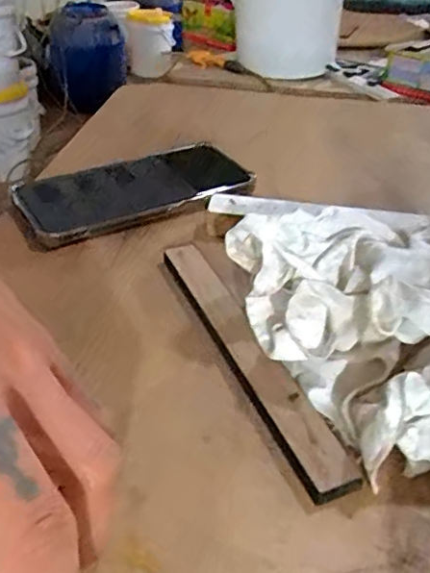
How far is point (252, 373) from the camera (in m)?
0.275
